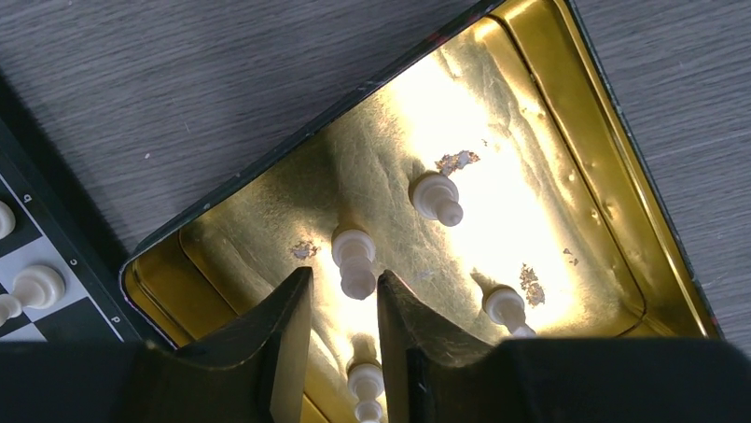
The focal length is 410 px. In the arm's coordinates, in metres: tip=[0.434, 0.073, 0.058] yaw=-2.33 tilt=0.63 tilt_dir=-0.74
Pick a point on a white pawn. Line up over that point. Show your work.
White pawn: at (37, 291)
Where the gripper would land: (343, 268)
Gap right in the picture ≈ -0.129 m
Gap up in the picture ≈ -0.014 m
Picture right, in the arm's axes = (cos(yaw), sin(yaw)) = (cos(-2.33), sin(-2.33)) = (-0.688, -0.725)
Picture up, in the arm's axes = (-sin(yaw), cos(yaw)) = (0.725, -0.688)
Move = gap right * picture right + gap up * picture up = -0.129 * (-0.688, -0.725) + (-0.014) * (0.725, -0.688) = (0.079, 0.103) m
New position = tip + move = (0.434, 0.073) + (0.079, 0.103) = (0.513, 0.176) m
Distance to move = sqrt(0.079^2 + 0.103^2) = 0.130 m
Lined up before moving (within 0.02 m)? 0.130 >= 0.02, so no
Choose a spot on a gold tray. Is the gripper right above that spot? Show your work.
Gold tray: at (496, 116)
Where the gripper would land: (343, 268)
Gap right in the picture ≈ 0.064 m
Gap up in the picture ≈ 0.058 m
Picture right, in the arm's axes = (cos(yaw), sin(yaw)) = (cos(-2.33), sin(-2.33)) = (-0.688, -0.725)
Picture up, in the arm's axes = (-sin(yaw), cos(yaw)) = (0.725, -0.688)
Move = gap right * picture right + gap up * picture up = 0.064 * (-0.688, -0.725) + 0.058 * (0.725, -0.688) = (-0.002, -0.086) m
New position = tip + move = (0.434, 0.073) + (-0.002, -0.086) = (0.432, -0.013) m
Distance to move = sqrt((-0.002)^2 + (-0.086)^2) = 0.086 m
Lined up (within 0.02 m)? 0.086 >= 0.02, so no
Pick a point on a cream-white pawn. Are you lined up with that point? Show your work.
Cream-white pawn: at (505, 305)
Where the gripper would land: (343, 268)
Gap right in the picture ≈ 0.075 m
Gap up in the picture ≈ -0.027 m
Picture right, in the arm's axes = (cos(yaw), sin(yaw)) = (cos(-2.33), sin(-2.33)) = (-0.688, -0.725)
Picture up, in the arm's axes = (-sin(yaw), cos(yaw)) = (0.725, -0.688)
Move = gap right * picture right + gap up * picture up = 0.075 * (-0.688, -0.725) + (-0.027) * (0.725, -0.688) = (-0.071, -0.036) m
New position = tip + move = (0.434, 0.073) + (-0.071, -0.036) = (0.363, 0.037) m
Distance to move = sqrt((-0.071)^2 + (-0.036)^2) = 0.080 m
Lined up (within 0.02 m)? 0.080 >= 0.02, so no
